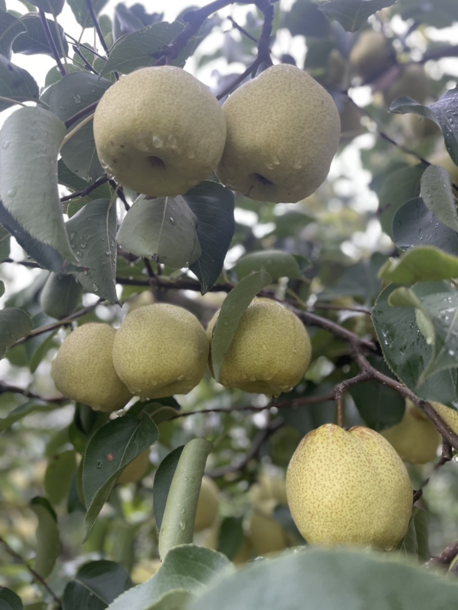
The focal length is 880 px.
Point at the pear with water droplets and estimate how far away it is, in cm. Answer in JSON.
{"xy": [278, 135], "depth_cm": 51.6}
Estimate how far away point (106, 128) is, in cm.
48.2
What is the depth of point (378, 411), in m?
0.718
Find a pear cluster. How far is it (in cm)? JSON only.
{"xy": [216, 137], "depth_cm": 49.5}
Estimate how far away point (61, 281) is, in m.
0.696
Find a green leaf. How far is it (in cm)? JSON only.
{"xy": [111, 458], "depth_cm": 57.4}
